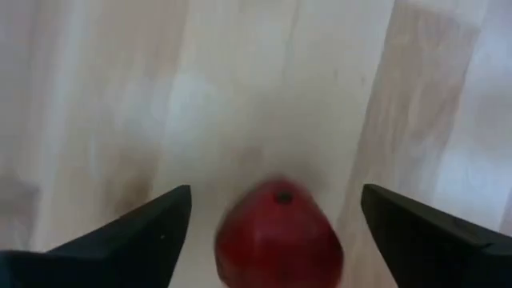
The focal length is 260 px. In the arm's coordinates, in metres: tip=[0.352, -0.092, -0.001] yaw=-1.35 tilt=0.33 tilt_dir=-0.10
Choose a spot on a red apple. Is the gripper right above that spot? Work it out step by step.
Red apple: pixel (278, 233)
Where the gripper would land: (281, 191)
Error right in the image ≈ -0.005 m
Error up in the image ≈ -0.009 m
Image right, in the arm's axes = (cos(yaw), sin(yaw)) = (cos(-1.35), sin(-1.35)) = (0.219, -0.976)
Image up, in the arm's axes = (-sin(yaw), cos(yaw)) = (0.976, 0.219)
Move = error right * image right + error up * image up = -0.005 * (0.219, -0.976) + (-0.009) * (0.976, 0.219) = (-0.010, 0.003) m
Goal = tip + move = (0.352, -0.092) + (-0.010, 0.003) = (0.342, -0.089) m
Distance to move = sqrt((-0.010)^2 + 0.003^2) = 0.010 m
Lined up (within 0.02 m)? 0.010 < 0.02, so yes
